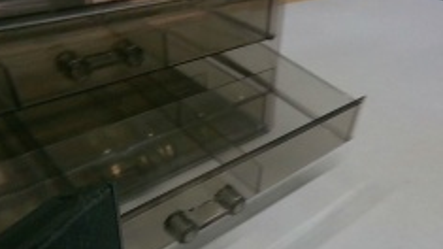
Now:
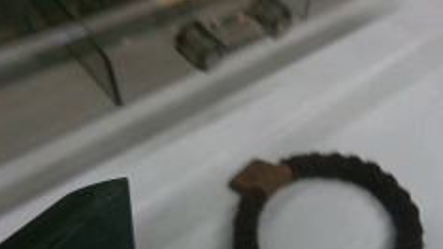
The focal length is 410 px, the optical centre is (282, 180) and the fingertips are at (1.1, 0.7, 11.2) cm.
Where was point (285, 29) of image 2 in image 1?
[241, 206]
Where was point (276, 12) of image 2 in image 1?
[233, 198]
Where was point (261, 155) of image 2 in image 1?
out of view
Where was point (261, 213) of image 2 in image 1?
out of view
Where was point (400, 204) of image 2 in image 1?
out of view
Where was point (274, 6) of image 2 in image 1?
[232, 194]
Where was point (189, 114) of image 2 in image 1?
out of view
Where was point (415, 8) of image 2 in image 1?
[349, 164]
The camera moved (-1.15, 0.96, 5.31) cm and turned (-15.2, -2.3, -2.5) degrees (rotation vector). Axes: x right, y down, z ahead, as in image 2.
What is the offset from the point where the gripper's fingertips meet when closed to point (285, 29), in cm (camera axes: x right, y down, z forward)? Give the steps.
Match in image 1: (241, 206)
Lens distortion: small
Without the rotation = (241, 206) rotated by (15.2, 2.3, 2.5) degrees = (258, 95)
Shift in y = 95 - 29 = 66 px
Pixels from centre = 95 - 180 = -85 px
Depth = (focal length × move down - pixels from centre × move ahead) / shift = (410 × 0.96 - (-85) × 5.31) / 66 = (393.6 - (-451.35)) / 66 = 844.95 / 66 = 12.8 cm
Right of the camera = (x - centre x) × depth / focal length = (285 - 282) × 12.8 / 410 = 0.1 cm
Down from the camera = (y - centre y) × depth / focal length = (29 - 180) × 12.8 / 410 = -4.7 cm
Offset = (right, down, depth) - fingertips = (0.1, -4.7, 12.8) - (1.1, 0.7, 11.2) = (-1.0, -5.4, 1.6) cm
Between the fingers? no
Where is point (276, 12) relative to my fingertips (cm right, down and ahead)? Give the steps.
Match in image 1: (233, 198)
Lens distortion: small
Without the rotation = (233, 198) rotated by (15.2, 2.3, 2.5) degrees = (250, 86)
Shift in y = 86 - 12 = 74 px
Pixels from centre = 86 - 180 = -94 px
Depth = (focal length × move down - pixels from centre × move ahead) / shift = (410 × 0.96 - (-94) × 5.31) / 74 = (393.6 - (-499.14)) / 74 = 892.74 / 74 = 12.1 cm
Right of the camera = (x - centre x) × depth / focal length = (276 - 282) × 12.1 / 410 = -0.2 cm
Down from the camera = (y - centre y) × depth / focal length = (12 - 180) × 12.1 / 410 = -5.0 cm
Offset = (right, down, depth) - fingertips = (-0.2, -5.0, 12.1) - (1.1, 0.7, 11.2) = (-1.3, -5.7, 0.9) cm
Between the fingers? no
